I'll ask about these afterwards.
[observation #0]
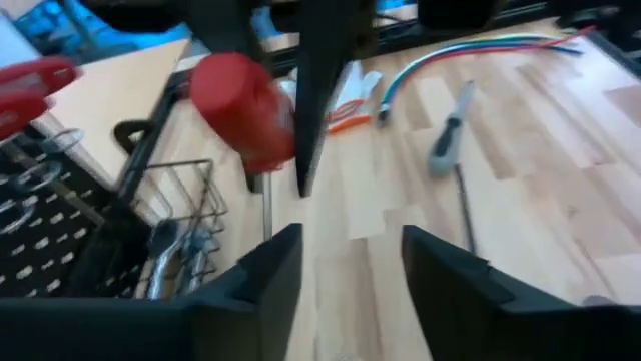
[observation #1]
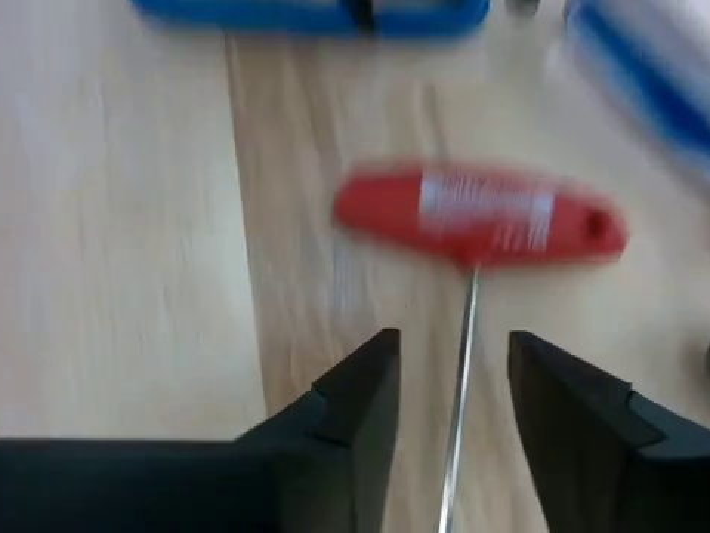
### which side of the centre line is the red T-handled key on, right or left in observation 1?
right

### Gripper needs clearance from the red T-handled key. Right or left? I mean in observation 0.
right

